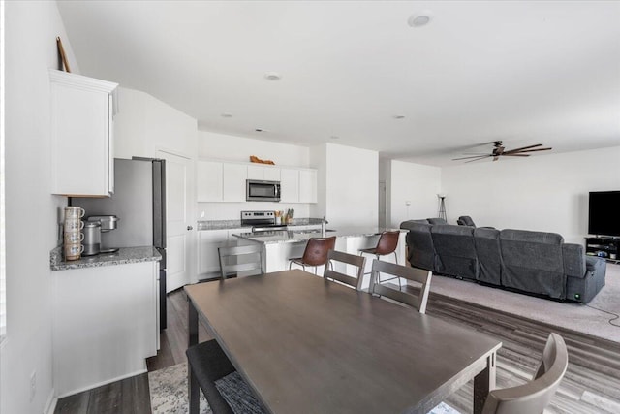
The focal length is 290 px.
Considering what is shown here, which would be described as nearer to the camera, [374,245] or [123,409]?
[123,409]

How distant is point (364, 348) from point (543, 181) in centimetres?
889

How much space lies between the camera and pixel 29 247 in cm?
144

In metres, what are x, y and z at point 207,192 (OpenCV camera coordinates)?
(-1.76, -0.25, 5.03)

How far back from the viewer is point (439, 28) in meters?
2.21

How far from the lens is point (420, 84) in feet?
10.6

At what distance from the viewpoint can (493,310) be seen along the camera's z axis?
3496mm

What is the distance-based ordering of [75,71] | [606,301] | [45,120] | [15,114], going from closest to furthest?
1. [15,114]
2. [45,120]
3. [75,71]
4. [606,301]

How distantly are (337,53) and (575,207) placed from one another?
7804mm

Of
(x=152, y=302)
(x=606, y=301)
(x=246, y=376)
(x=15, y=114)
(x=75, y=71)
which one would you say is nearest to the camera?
(x=246, y=376)

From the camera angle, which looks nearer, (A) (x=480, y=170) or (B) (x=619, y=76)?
(B) (x=619, y=76)

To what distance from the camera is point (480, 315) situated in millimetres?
3338

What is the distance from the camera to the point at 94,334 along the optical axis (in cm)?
202

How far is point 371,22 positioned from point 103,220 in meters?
2.59

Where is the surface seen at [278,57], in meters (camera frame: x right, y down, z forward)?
(-0.29, -1.37, 2.68)

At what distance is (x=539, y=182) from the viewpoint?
7684 millimetres

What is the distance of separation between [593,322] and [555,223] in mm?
5378

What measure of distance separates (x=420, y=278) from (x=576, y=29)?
2.33 metres

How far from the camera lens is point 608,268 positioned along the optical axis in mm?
5859

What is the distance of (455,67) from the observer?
281 cm

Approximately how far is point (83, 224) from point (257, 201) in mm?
3541

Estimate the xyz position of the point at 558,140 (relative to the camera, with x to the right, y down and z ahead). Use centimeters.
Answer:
(501, -135, 588)

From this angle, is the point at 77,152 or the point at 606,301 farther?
the point at 606,301
